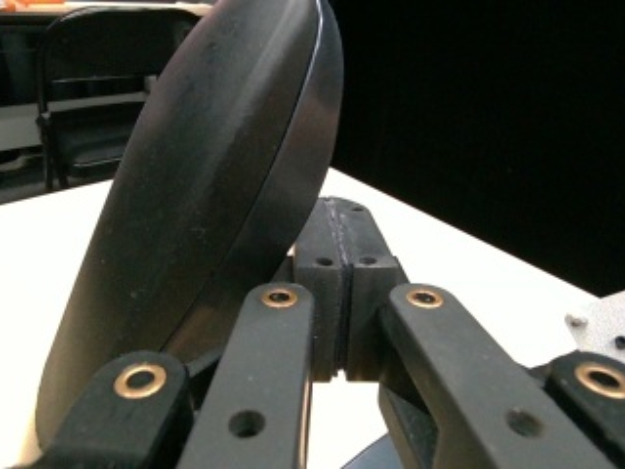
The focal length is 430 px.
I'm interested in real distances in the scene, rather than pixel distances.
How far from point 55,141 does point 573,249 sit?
1.307 metres

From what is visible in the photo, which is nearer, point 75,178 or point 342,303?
point 342,303

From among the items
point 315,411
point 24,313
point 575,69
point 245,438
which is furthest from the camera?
point 575,69

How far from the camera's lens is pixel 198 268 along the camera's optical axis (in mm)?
86

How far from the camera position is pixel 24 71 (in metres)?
1.616

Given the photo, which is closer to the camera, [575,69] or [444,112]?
[575,69]

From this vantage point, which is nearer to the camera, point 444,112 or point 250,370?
point 250,370

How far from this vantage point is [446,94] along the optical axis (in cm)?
106.8

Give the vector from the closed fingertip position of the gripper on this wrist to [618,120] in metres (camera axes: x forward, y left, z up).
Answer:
(0.713, -0.580, 0.227)

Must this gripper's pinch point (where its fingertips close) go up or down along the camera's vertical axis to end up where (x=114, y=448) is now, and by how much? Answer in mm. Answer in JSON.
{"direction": "down", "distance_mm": 17}

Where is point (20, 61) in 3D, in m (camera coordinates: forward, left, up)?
(1.598, 1.135, 0.672)

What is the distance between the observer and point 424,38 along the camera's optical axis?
1.060m

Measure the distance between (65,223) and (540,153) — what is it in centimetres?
93.3

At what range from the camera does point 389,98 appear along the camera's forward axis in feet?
3.941

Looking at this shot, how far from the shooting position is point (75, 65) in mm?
977

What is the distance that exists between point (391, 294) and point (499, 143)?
104.7 centimetres

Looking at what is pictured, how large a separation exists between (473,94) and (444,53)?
0.413 feet

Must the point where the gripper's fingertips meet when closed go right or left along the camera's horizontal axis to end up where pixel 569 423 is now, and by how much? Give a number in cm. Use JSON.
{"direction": "right", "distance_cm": 2.4}

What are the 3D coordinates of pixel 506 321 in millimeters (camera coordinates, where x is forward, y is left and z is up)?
(377, -171, -76)

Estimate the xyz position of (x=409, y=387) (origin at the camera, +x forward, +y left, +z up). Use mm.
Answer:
(73, -17, -26)

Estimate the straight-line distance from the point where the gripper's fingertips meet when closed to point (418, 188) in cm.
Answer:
116.4

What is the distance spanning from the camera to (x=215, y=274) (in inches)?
3.40

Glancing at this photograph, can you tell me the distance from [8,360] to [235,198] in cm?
29.8

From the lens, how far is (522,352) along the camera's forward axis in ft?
1.138

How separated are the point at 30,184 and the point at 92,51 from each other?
1.024 m

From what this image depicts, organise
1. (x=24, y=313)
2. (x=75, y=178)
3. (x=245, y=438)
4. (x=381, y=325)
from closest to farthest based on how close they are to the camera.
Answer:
1. (x=245, y=438)
2. (x=381, y=325)
3. (x=24, y=313)
4. (x=75, y=178)

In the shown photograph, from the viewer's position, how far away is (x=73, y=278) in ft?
1.199
